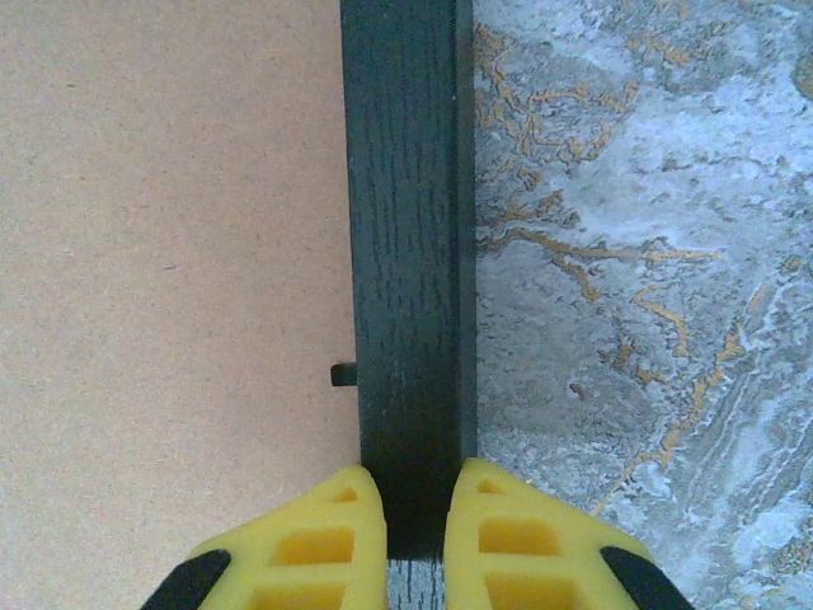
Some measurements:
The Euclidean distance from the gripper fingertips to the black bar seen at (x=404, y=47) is 7.9 cm.
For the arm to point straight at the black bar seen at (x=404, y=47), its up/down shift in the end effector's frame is 7.6 cm up.
